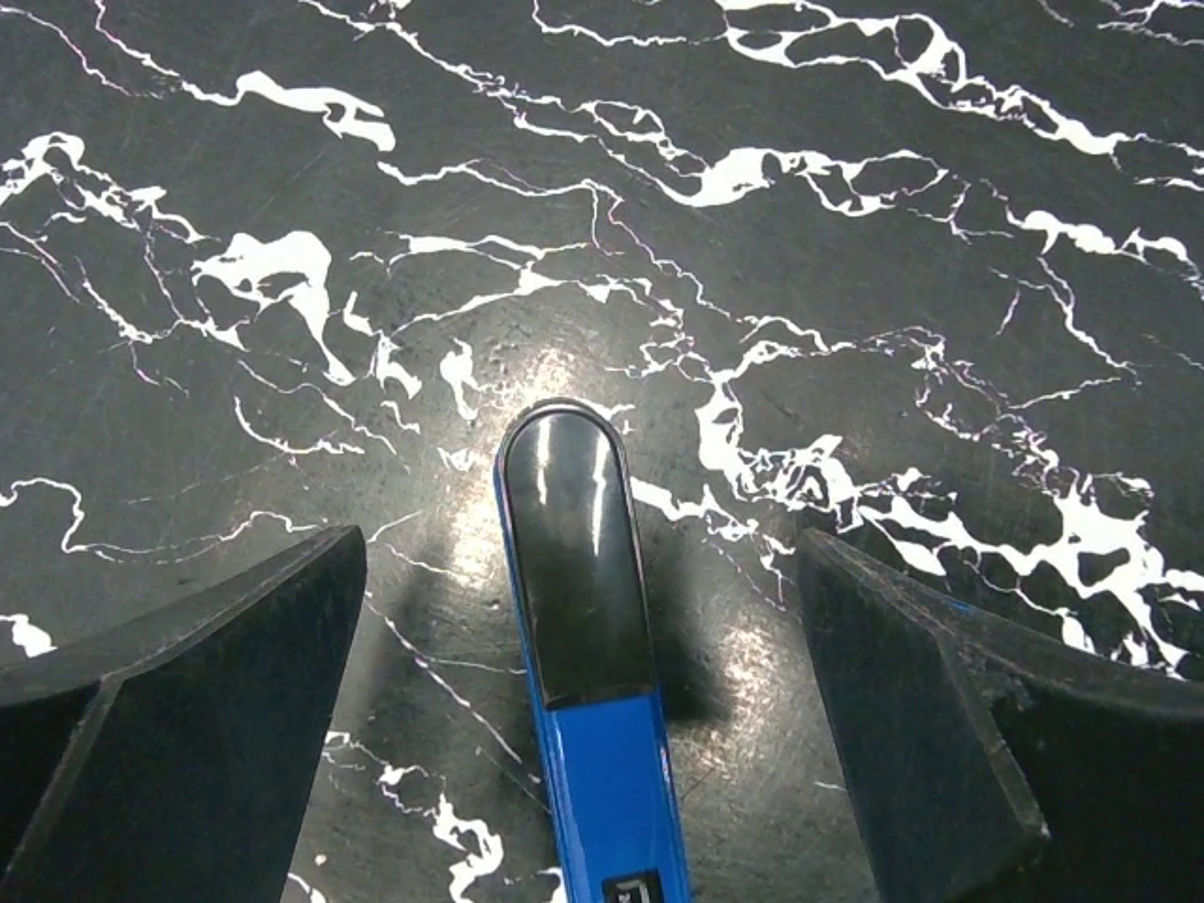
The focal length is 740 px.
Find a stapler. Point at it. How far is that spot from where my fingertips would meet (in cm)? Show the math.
Where the fingertips would meet: at (579, 547), depth ≈ 14.9 cm
Stapler: at (578, 565), depth ≈ 15.1 cm
Forward = object depth − fingertip depth = 15.1 − 14.9 = 0.2 cm
Right of the fingertips ≈ 0.0 cm
Down from the fingertips ≈ 0.4 cm
Total distance = √(forward² + right² + down²) = √(0.2² + 0.0² + 0.4²) = 0.4 cm
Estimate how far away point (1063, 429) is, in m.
0.221
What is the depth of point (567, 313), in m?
0.219
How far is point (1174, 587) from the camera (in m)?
0.216
